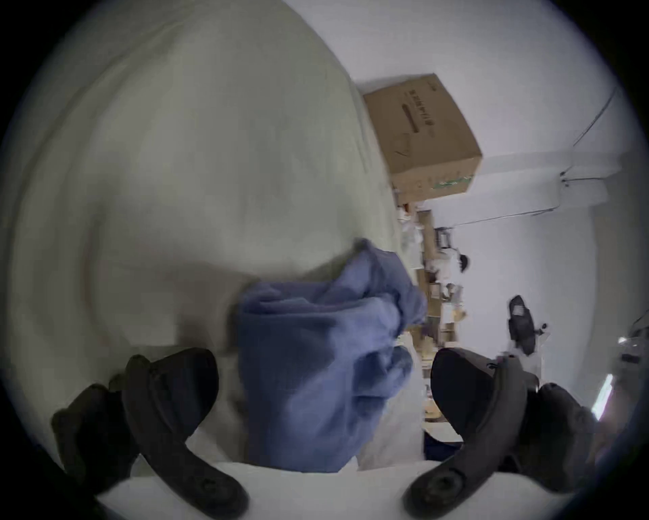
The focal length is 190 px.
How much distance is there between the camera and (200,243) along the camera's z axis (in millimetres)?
80

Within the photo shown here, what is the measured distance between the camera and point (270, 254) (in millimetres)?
121

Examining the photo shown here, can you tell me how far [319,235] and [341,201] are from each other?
0.270 ft

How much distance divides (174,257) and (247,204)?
55mm

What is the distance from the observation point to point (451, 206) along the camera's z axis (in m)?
2.58

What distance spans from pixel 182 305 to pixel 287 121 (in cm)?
18.1

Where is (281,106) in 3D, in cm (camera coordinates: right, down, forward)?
(-4.4, -15.4, 14.8)

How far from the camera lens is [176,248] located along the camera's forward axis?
6.9 centimetres

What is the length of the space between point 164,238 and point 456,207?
3.41 metres

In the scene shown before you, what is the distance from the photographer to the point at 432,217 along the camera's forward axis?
5.884 ft

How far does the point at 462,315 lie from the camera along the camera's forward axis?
246.0 centimetres

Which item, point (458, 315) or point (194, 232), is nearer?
point (194, 232)

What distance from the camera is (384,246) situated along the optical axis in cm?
43.3

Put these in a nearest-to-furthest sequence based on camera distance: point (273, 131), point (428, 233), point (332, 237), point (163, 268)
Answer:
point (163, 268), point (273, 131), point (332, 237), point (428, 233)

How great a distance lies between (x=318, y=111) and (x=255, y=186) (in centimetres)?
20.0

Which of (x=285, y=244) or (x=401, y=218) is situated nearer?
(x=285, y=244)

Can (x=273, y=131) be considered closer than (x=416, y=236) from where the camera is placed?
Yes

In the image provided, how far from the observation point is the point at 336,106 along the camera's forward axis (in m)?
0.31

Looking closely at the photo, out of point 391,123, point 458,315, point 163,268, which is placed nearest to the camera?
point 163,268

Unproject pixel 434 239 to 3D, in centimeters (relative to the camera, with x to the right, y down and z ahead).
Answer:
(116.4, -22.2, 181.7)

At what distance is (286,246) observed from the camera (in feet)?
0.45

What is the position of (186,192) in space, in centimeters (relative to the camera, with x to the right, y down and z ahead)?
(-6.7, -3.3, 7.4)

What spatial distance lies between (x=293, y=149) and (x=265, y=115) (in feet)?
0.14
